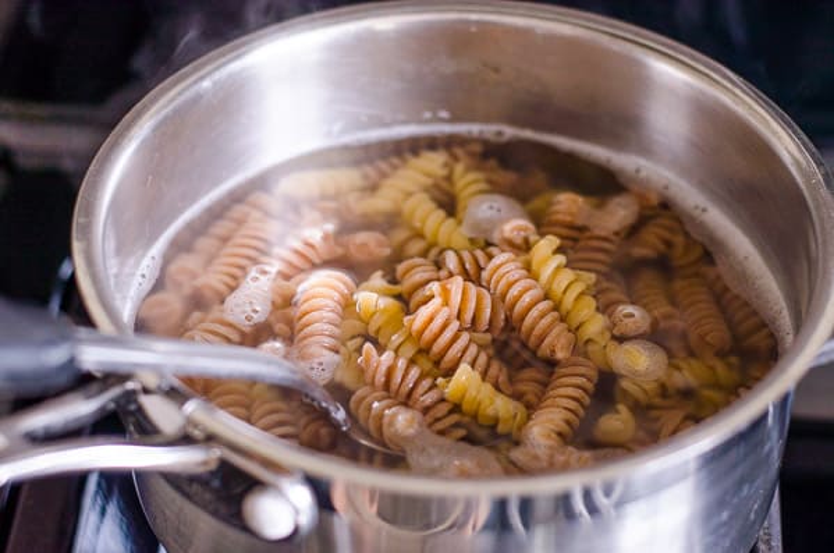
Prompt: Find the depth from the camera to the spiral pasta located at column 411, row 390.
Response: It's roughly 18.4 inches from the lens.

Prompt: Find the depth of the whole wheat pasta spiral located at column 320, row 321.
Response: It's roughly 19.1 inches from the lens.

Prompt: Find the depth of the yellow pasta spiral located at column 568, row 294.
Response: It's roughly 19.1 inches from the lens.

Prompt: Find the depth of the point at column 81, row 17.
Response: It's roughly 26.4 inches from the lens.

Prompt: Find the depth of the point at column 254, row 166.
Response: It's roughly 21.9 inches from the lens.

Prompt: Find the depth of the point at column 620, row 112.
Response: It's roughly 21.6 inches from the lens.

